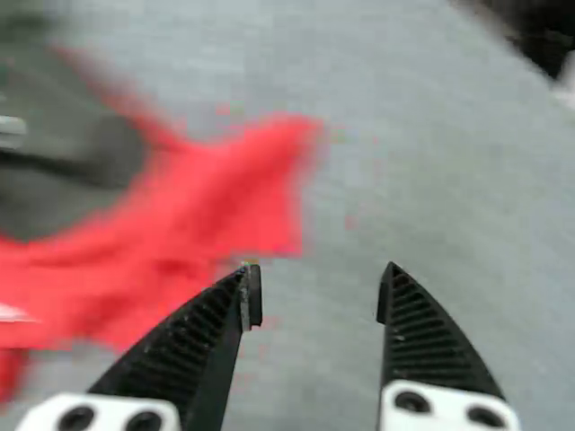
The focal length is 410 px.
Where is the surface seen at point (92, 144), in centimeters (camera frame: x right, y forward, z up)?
(-10.5, 23.5, 3.8)

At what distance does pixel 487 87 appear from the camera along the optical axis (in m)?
0.27

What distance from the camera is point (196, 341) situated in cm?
9.6

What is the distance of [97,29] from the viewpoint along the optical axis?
0.24m

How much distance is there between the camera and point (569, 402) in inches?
10.47

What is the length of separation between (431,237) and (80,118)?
22.1cm

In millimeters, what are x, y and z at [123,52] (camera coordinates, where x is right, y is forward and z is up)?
(-91, 244, 94)

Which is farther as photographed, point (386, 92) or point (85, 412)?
point (386, 92)

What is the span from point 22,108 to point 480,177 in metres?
0.28

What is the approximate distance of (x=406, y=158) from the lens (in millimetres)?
255

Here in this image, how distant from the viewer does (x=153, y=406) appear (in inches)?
2.89

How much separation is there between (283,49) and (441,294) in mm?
181

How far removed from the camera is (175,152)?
24.4 centimetres

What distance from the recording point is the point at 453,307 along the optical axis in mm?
255

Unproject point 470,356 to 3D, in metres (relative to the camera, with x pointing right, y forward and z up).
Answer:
(0.041, 0.086, -0.031)

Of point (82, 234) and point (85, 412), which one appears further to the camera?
point (82, 234)

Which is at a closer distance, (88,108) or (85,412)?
(85,412)

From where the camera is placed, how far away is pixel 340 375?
241 millimetres

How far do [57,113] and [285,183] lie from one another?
0.447ft

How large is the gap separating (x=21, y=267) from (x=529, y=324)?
0.30m

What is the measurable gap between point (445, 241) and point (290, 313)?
10.7cm
